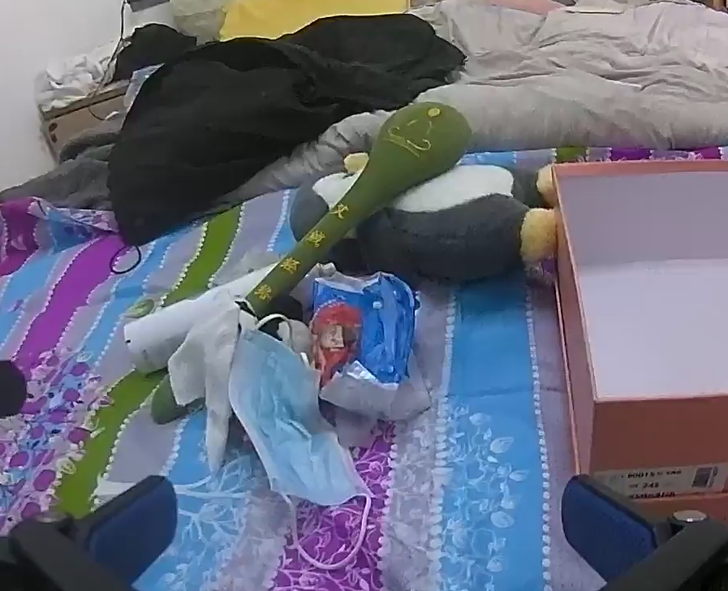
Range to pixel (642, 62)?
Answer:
~102.1 centimetres
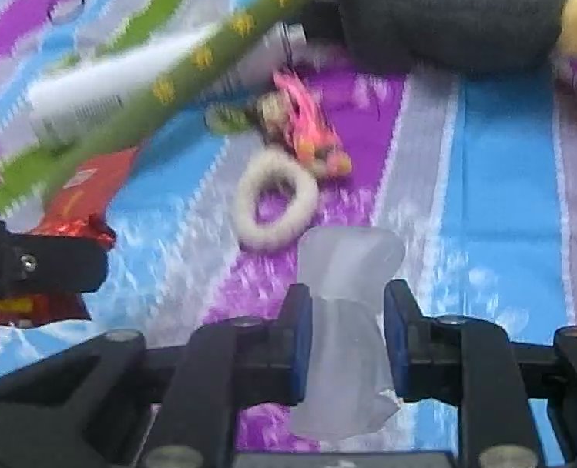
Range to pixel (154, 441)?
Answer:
~7.1 centimetres
